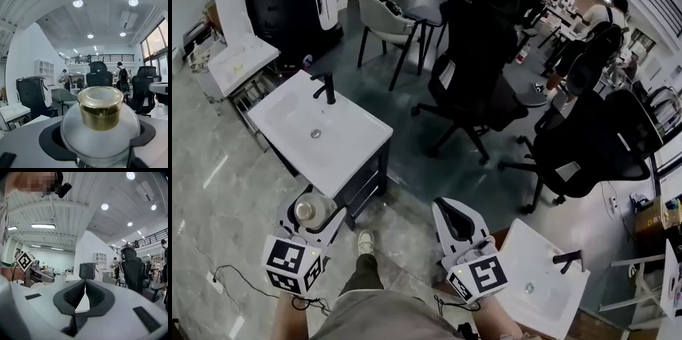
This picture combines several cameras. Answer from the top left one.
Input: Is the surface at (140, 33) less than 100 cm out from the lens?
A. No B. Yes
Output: A.
